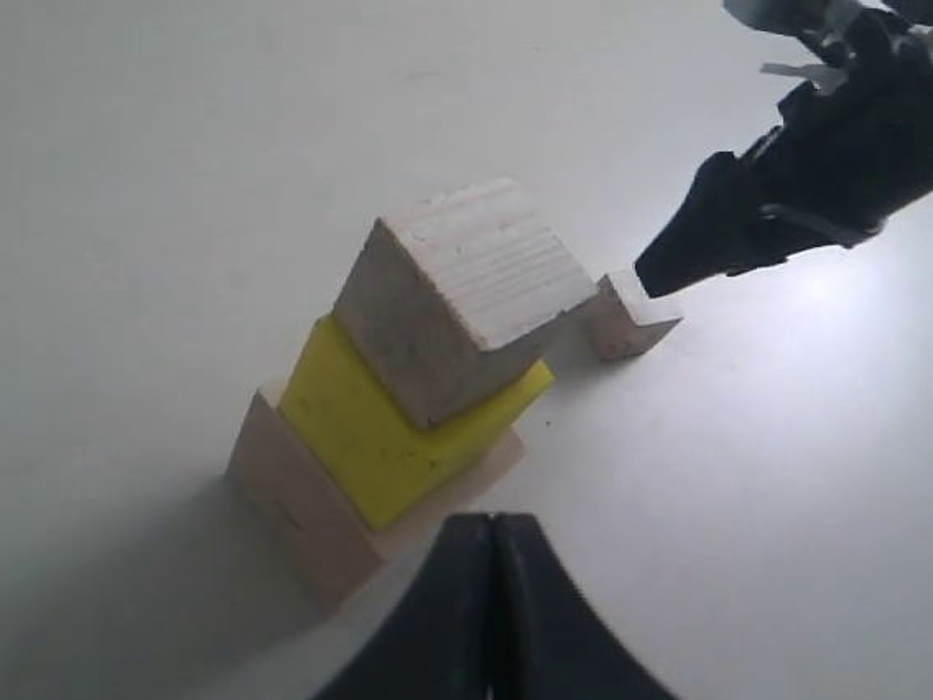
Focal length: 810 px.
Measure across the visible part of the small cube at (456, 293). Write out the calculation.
Real size ≈ 6.8 cm
Edge pixels: (367, 359), (547, 226)
Apparent size = √((547 - 367)² + (359 - 226)²) = 224 px
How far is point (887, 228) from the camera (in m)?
0.69
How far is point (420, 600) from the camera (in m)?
0.09
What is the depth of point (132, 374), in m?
0.36
